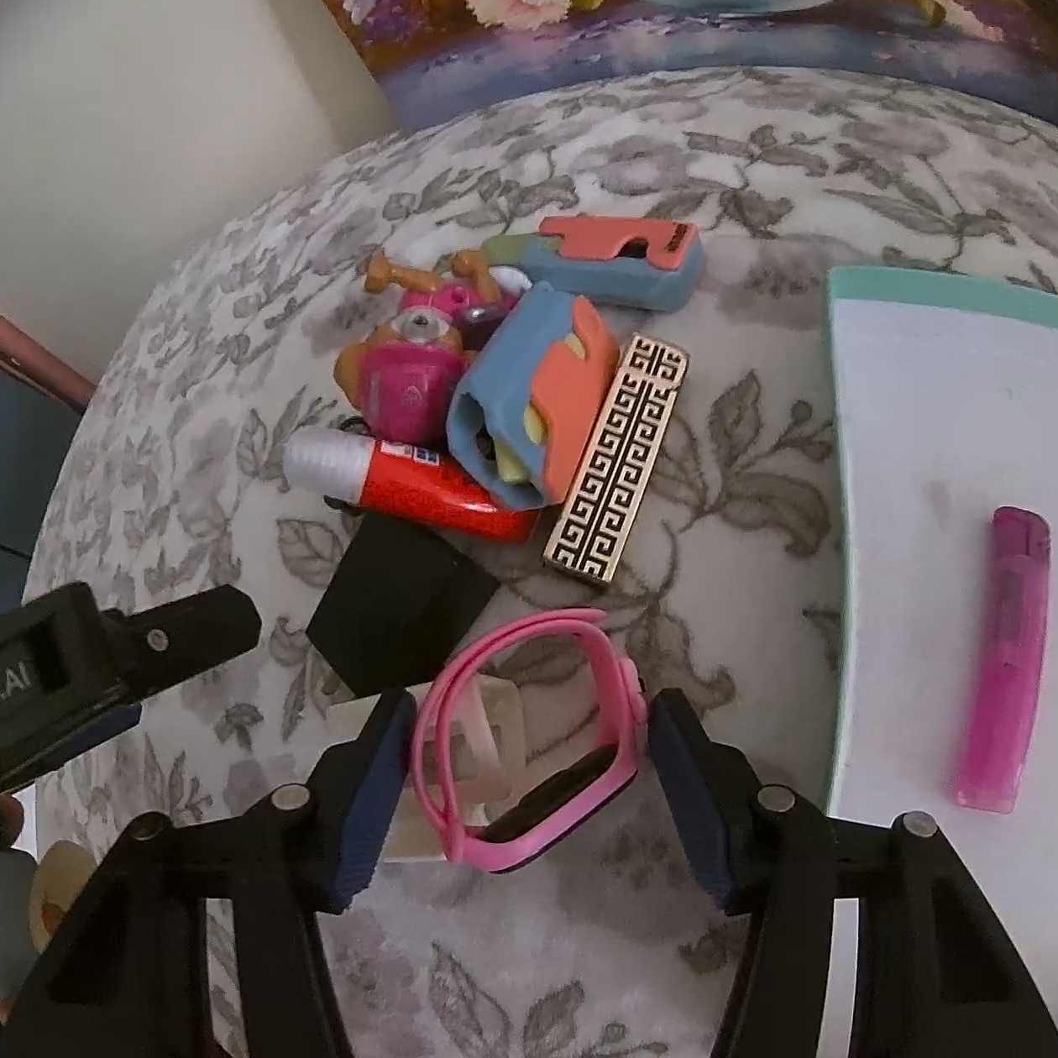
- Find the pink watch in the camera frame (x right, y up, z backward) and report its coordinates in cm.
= [0.3, -4.8, -14.4]
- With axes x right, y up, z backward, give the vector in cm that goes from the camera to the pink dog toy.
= [-3.4, 5.3, -13.0]
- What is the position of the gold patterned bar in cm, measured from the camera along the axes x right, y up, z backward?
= [2.6, 2.9, -14.2]
